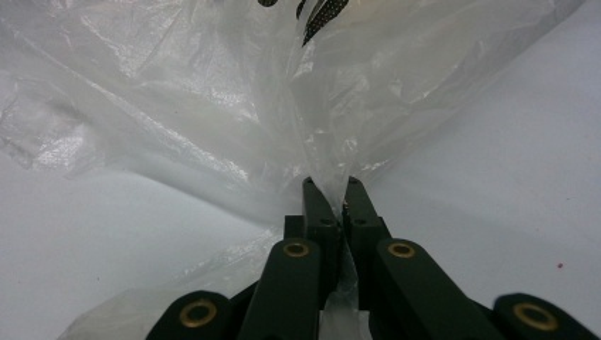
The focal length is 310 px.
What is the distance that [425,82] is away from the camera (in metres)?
0.16

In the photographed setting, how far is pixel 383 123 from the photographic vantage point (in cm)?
15.1

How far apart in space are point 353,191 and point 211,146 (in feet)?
0.27

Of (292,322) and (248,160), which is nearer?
(292,322)

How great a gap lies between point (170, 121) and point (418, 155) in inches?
5.01

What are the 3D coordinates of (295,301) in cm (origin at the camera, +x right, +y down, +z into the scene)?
(-0.1, 2.3, 5.3)

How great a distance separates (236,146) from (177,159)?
3.1 cm

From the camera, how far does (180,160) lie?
0.15 metres

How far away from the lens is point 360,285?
7.5 cm

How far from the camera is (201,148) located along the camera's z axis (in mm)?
148

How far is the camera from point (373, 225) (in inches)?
2.97

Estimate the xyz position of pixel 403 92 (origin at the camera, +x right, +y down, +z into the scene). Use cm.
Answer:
(5.3, -3.9, 15.7)

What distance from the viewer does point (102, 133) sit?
0.526ft

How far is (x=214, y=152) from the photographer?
0.482 feet

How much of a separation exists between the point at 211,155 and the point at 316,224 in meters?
0.09

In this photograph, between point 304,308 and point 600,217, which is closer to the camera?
point 304,308

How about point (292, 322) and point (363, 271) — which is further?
point (363, 271)
